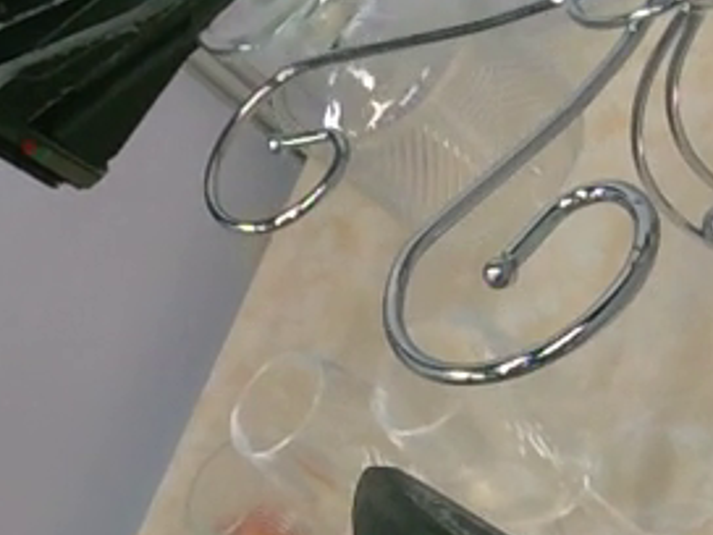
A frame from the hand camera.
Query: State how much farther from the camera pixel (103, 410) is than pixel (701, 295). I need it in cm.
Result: Approximately 29.0 cm.
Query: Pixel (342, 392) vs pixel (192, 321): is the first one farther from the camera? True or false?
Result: False.
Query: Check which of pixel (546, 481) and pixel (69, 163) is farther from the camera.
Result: Pixel (546, 481).
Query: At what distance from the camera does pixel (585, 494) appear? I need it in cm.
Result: Approximately 62.2 cm.
